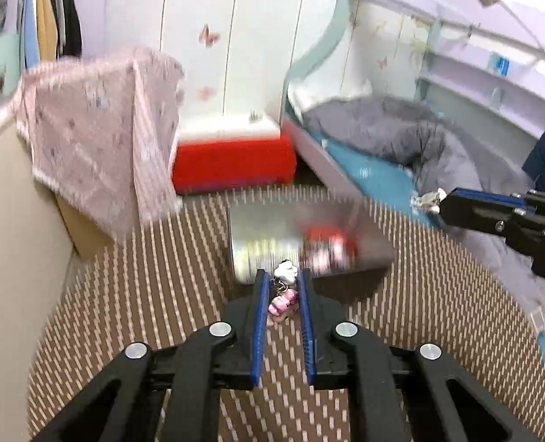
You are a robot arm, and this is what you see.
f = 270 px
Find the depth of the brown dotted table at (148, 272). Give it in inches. It's roughly 10.4 in from the lens.
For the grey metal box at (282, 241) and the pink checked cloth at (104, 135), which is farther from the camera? It's the pink checked cloth.
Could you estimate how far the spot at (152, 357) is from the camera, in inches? The depth is 2.6 in.
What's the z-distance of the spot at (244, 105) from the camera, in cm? Maybe 157.8 cm.
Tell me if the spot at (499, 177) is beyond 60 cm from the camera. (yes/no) yes
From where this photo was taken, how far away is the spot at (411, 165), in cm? Roughly 115.8 cm.
